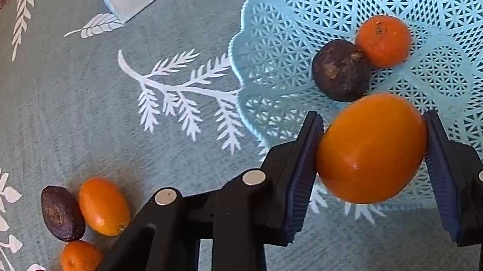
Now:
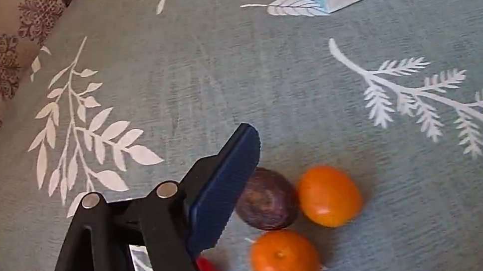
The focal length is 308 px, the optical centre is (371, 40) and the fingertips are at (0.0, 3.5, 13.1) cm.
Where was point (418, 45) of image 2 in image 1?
[192, 36]
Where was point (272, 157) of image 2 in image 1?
[77, 176]
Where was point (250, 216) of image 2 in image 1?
[54, 230]
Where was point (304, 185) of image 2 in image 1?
[81, 197]
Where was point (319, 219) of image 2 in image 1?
[99, 229]
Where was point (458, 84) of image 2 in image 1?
[224, 71]
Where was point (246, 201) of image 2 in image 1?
[47, 217]
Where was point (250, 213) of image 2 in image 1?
[52, 227]
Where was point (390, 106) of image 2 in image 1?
[157, 108]
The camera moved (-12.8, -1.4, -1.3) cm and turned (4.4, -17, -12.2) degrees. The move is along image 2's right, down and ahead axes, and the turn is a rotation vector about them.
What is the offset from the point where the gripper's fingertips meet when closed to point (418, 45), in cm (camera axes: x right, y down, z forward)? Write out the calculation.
Same point in image 1: (192, 36)
Lens distortion: too large to triangulate
Estimated depth ≈ 29.6 cm
Right of the camera = (x - centre x) × depth / focal length = (418 - 371) × 29.6 / 308 = 4.5 cm
Down from the camera = (y - centre y) × depth / focal length = (45 - 40) × 29.6 / 308 = 0.5 cm
From the fingertips = (right, down, depth) - fingertips = (4.5, 0.5, 29.6) - (0.0, 3.5, 13.1) = (4.5, -3.0, 16.5) cm
Between the fingers? no
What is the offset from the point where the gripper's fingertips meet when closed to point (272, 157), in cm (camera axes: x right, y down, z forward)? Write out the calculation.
Same point in image 1: (77, 176)
Lens distortion: too large to triangulate
Estimated depth ≈ 20.9 cm
Right of the camera ≈ -7.4 cm
Down from the camera ≈ 8.7 cm
From the fingertips = (right, down, depth) - fingertips = (-7.4, 8.7, 20.9) - (0.0, 3.5, 13.1) = (-7.4, 5.2, 7.8) cm
Between the fingers? no
